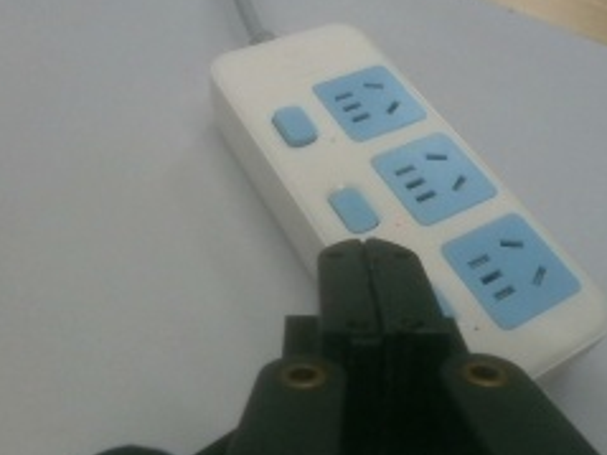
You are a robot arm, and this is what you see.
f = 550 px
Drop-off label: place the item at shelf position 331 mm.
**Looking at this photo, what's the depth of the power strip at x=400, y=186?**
Roughly 190 mm

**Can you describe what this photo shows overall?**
A white power strip with blue socket panels and blue switches lies on a plain pale grey surface, with its cord leading off at the top. A dark gripper reaches in from the bottom and covers part of the strip in the view.

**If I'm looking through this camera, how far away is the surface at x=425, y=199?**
Roughly 187 mm

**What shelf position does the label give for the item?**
The label gives a shelf position of 331 mm.

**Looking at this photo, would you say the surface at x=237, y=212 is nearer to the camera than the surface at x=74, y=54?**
Yes

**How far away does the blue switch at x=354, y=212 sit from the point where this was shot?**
Roughly 182 mm

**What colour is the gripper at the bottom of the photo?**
Black or very dark grey

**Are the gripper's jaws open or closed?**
Closed

